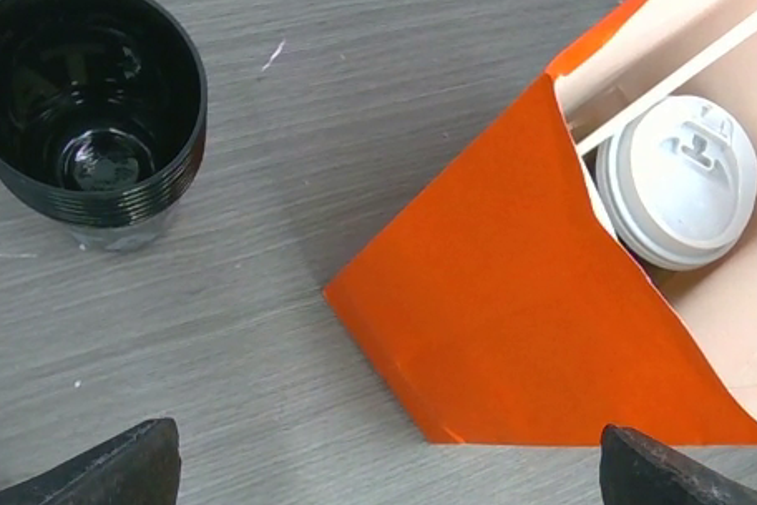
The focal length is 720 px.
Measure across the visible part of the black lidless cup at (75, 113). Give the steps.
Real size ≈ 9.2 cm
Edge pixels: (16, 195), (157, 3)
Size in pixels = √((157 − 16)² + (195 − 3)²) = 238 px
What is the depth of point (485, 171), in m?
0.208
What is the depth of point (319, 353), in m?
0.411
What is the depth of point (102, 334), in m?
0.378
